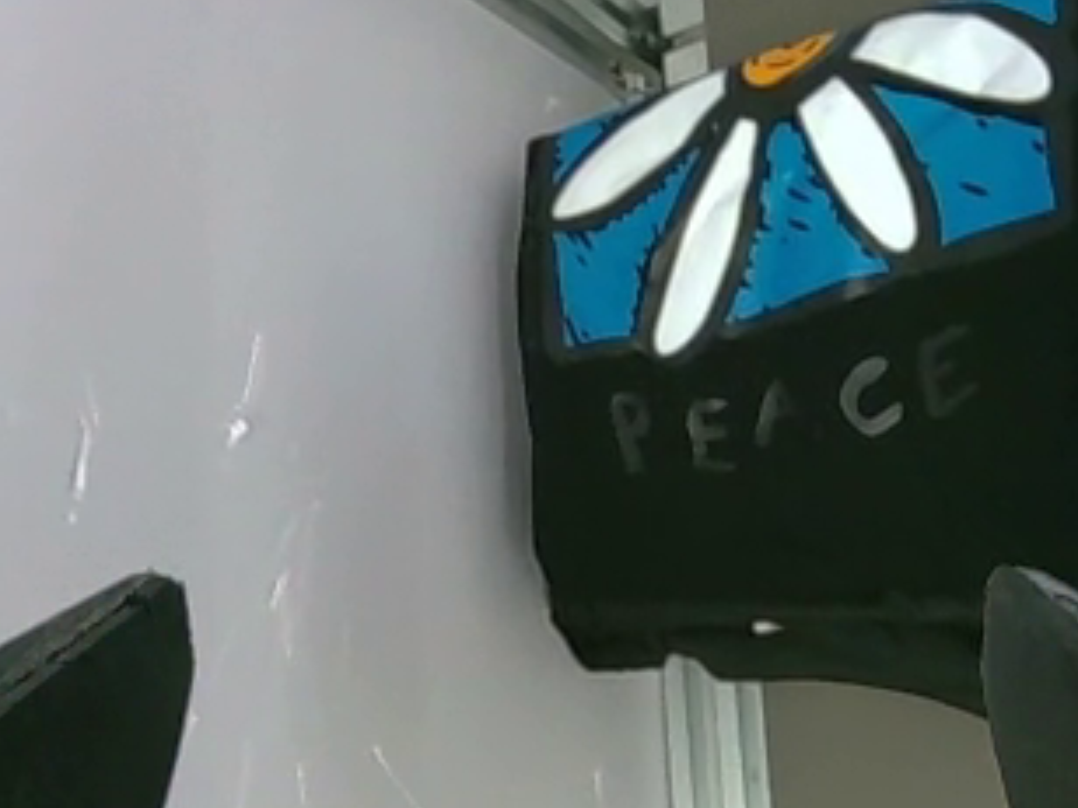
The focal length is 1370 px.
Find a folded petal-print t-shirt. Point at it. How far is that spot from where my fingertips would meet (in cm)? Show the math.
Where the fingertips would meet: pixel (579, 605), depth ≈ 14.9 cm
Folded petal-print t-shirt: pixel (866, 358), depth ≈ 44.2 cm
Forward = object depth - fingertip depth = 44.2 - 14.9 = 29.3 cm
Right of the fingertips ≈ 9.4 cm
Down from the fingertips ≈ -4.2 cm
Total distance = √(forward² + right² + down²) = √(29.3² + 9.4² + (-4.2)²) = 31.1 cm
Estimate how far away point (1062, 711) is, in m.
0.12
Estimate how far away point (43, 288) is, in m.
0.37
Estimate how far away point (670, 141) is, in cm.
49.0
